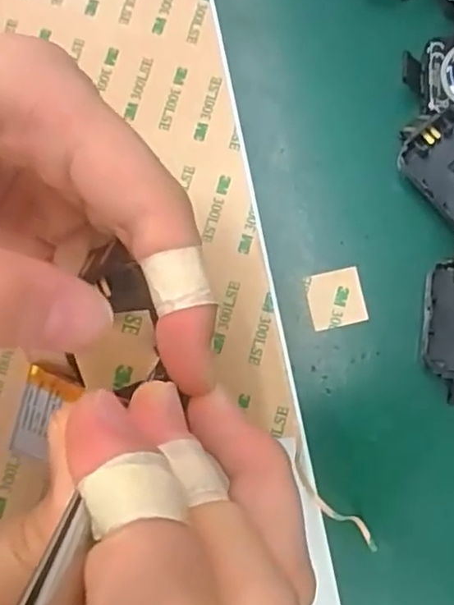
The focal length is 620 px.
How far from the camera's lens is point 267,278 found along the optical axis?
225 mm

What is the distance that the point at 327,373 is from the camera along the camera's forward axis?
0.217 metres

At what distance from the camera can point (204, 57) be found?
245 millimetres

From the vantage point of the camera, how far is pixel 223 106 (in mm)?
241

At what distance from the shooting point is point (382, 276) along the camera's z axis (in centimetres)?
22.7

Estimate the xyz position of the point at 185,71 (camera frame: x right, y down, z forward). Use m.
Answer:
(-0.014, -0.089, 0.246)

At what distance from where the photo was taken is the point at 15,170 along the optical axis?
167 mm

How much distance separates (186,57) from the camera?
0.811 feet

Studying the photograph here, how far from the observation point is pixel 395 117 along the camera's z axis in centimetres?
23.3

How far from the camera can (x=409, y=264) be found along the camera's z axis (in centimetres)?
22.1
